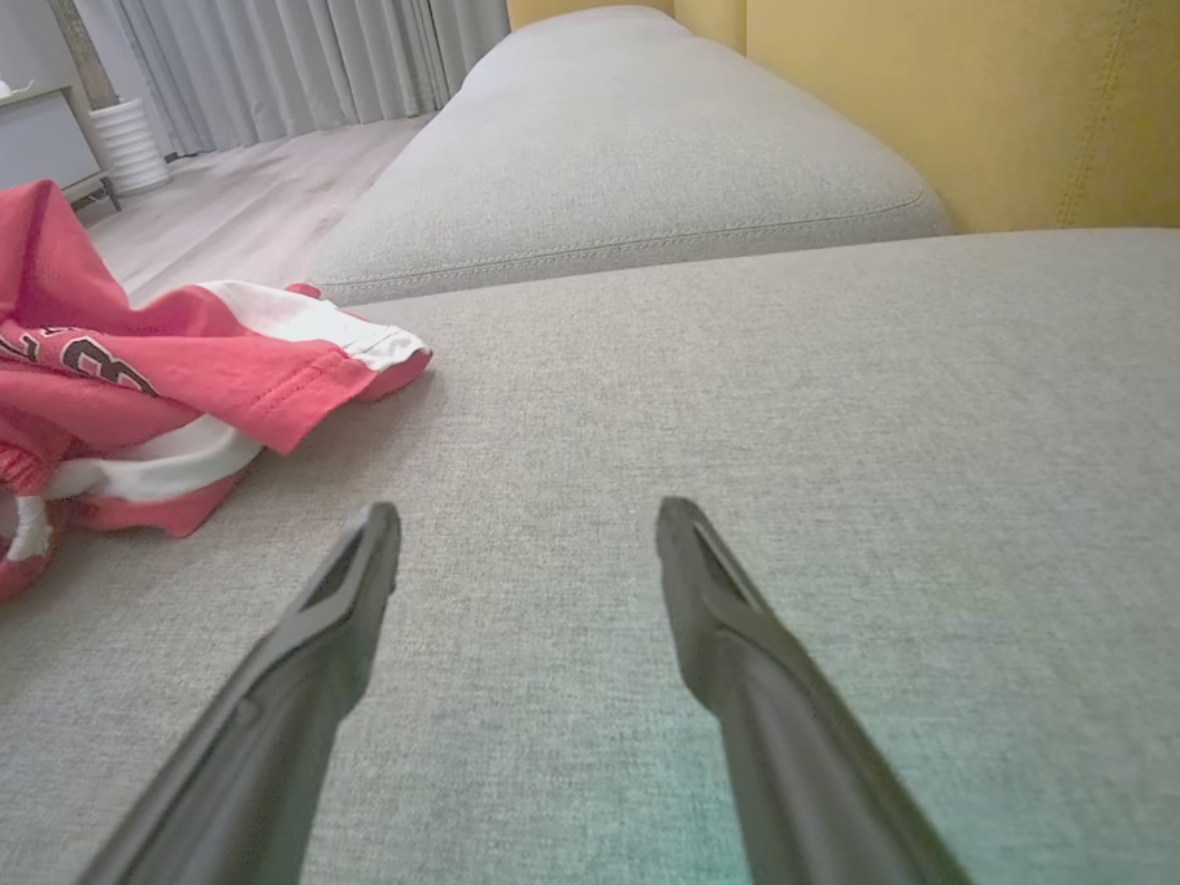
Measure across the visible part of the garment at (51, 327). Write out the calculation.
Physical size ≈ 11.3 cm
Endpoints: (1, 192), (127, 527)
Size in pixels = √((127 - 1)² + (527 - 192)²) = 358 px
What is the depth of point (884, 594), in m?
0.150
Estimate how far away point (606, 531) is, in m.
0.179
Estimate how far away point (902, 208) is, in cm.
47.4
